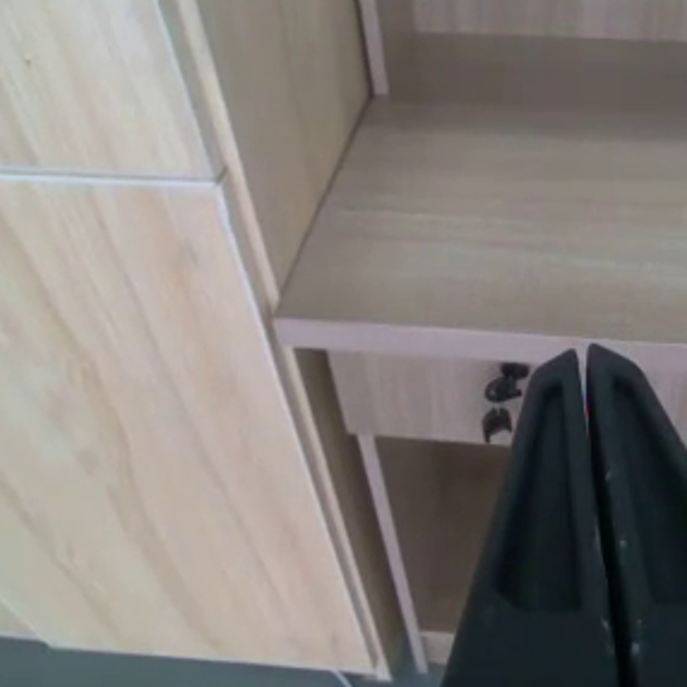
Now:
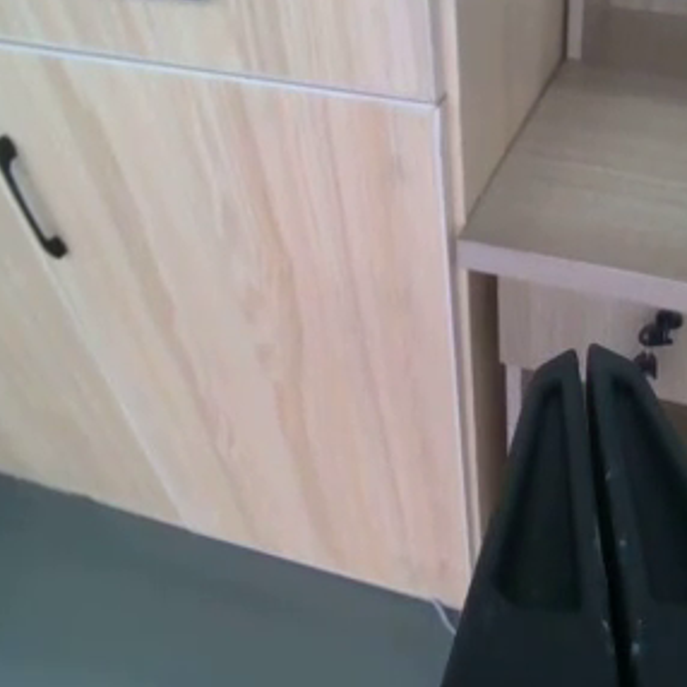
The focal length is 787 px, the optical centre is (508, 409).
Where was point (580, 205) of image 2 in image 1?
[403, 259]
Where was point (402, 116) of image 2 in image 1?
[180, 197]
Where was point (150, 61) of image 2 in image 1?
out of view
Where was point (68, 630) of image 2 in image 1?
out of view
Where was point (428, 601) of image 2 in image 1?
[329, 672]
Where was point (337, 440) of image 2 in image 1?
[189, 535]
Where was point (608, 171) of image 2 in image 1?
[431, 217]
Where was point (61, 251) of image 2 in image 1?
out of view
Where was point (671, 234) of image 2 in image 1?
[503, 279]
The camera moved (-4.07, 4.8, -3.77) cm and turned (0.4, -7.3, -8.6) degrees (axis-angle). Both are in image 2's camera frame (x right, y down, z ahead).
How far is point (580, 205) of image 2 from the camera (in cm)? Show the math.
In image 1: (403, 259)
Lens distortion: small
Without the rotation = (403, 259) rotated by (-0.4, 7.3, 8.6) degrees = (527, 259)
Shift in y = 259 − 205 = 54 px
Pixels from centre = 259 − 409 = -150 px
Depth = (focal length × move down − pixels from centre × move ahead) ÷ shift = (787 × 4.8 − (-150) × (-3.77)) ÷ 54 = (3777.6 − 565.5) ÷ 54 = 3212.1 ÷ 54 = 59.5 cm
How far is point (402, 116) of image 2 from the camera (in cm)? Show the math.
In image 1: (180, 197)
Lens distortion: small
Without the rotation = (180, 197) rotated by (-0.4, 7.3, 8.6) degrees = (325, 174)
Shift in x = 325 − 402 = -77 px
Pixels from centre = 325 − 508 = -183 px
Depth = (focal length × move right − pixels from centre × move ahead) ÷ shift = (787 × (-4.07) − (-183) × (-3.77)) ÷ (-77) = (-3203.09 − 689.91) ÷ (-77) = -3893 ÷ (-77) = 50.6 cm
